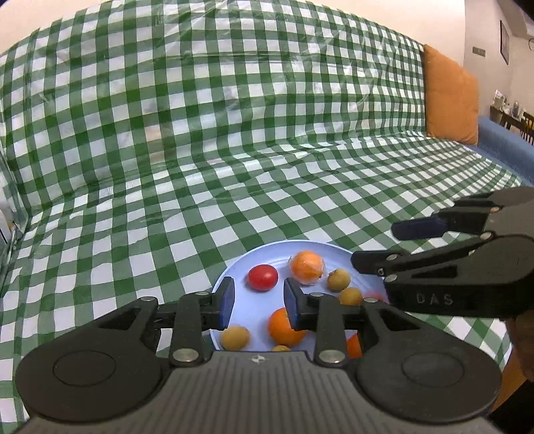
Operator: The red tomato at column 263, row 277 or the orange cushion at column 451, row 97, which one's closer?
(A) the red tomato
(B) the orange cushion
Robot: A
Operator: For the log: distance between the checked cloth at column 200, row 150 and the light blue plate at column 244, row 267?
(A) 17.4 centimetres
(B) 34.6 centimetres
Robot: B
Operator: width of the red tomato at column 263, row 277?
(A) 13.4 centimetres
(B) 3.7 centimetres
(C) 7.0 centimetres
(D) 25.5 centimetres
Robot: B
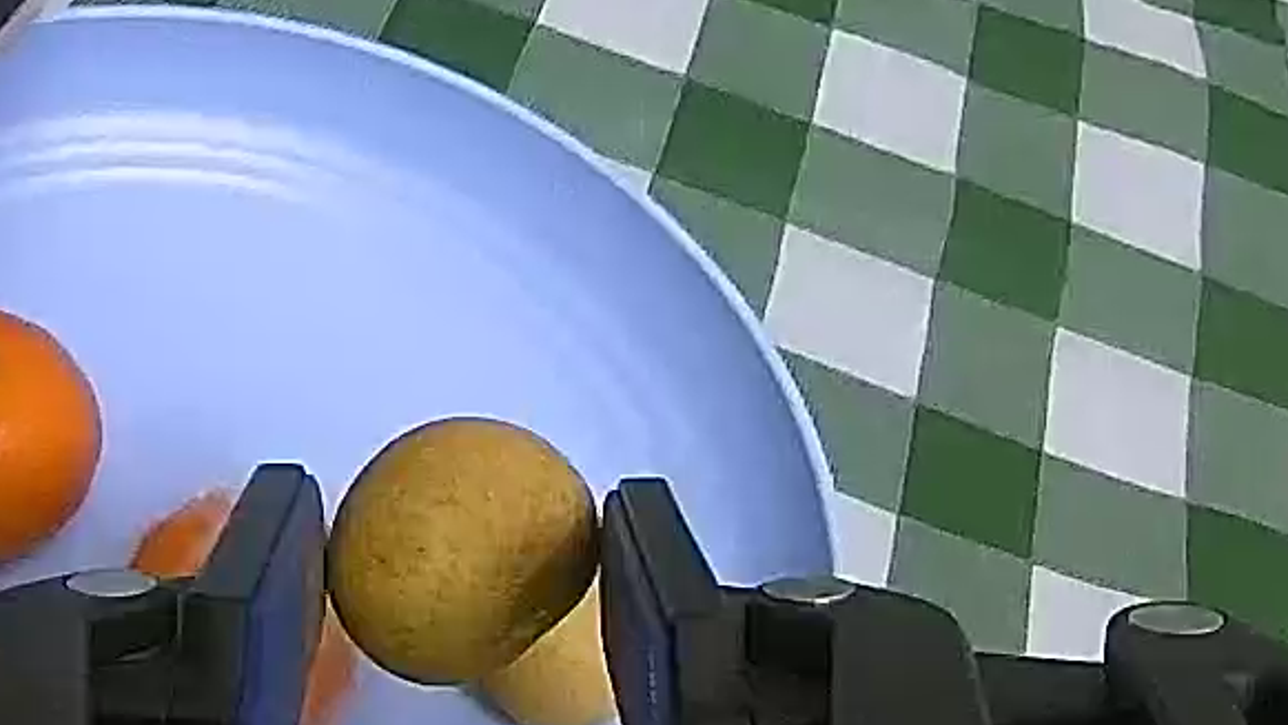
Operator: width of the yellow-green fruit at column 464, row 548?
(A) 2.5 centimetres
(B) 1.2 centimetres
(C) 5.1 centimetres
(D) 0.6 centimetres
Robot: A
